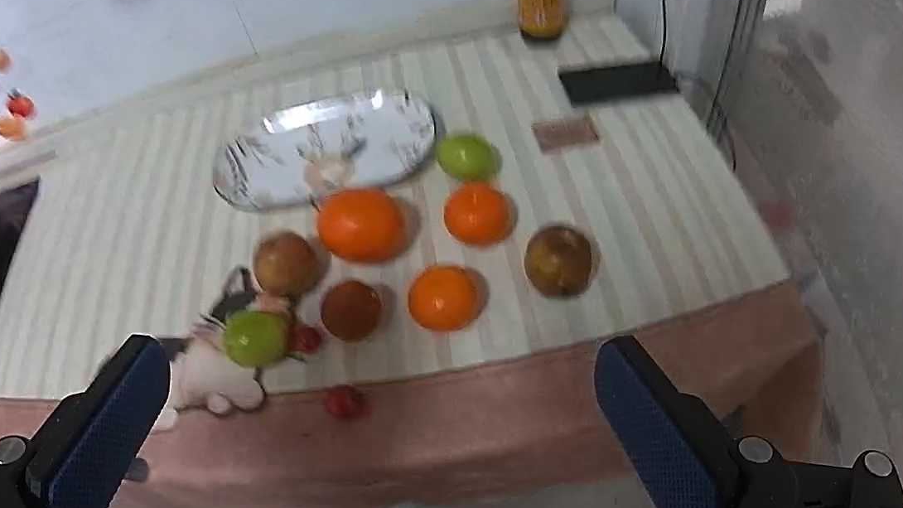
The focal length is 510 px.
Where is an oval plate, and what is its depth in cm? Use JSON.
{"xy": [309, 151], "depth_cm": 63.7}
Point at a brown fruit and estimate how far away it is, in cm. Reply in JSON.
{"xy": [557, 259], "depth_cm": 42.1}
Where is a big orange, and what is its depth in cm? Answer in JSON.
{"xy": [359, 225], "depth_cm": 48.7}
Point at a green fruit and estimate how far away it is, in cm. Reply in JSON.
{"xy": [253, 334], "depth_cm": 45.2}
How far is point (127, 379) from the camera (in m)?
0.094
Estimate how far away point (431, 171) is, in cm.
58.2
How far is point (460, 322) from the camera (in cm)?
43.5
